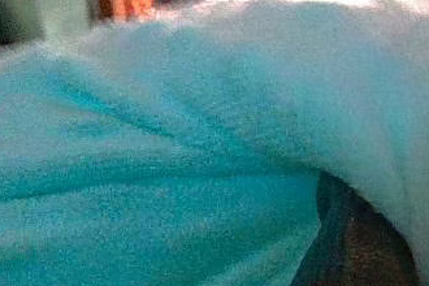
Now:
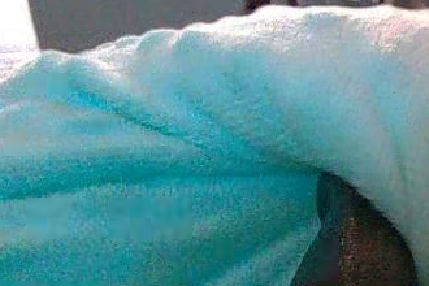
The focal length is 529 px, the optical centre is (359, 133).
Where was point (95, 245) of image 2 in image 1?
moved
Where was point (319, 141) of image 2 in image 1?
moved
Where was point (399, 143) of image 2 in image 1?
moved
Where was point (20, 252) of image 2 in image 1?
moved
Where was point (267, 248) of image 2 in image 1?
moved
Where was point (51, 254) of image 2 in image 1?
moved
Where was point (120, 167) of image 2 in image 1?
moved
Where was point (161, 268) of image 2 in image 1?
moved
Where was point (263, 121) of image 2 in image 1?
moved
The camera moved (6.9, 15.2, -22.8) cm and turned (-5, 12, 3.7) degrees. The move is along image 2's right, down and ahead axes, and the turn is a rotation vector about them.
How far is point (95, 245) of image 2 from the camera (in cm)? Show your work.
Same point in image 1: it moved, so can't triangulate
Estimated depth: about 8.6 cm
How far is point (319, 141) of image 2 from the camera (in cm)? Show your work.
Same point in image 1: it moved, so can't triangulate
Estimated depth: about 8.0 cm
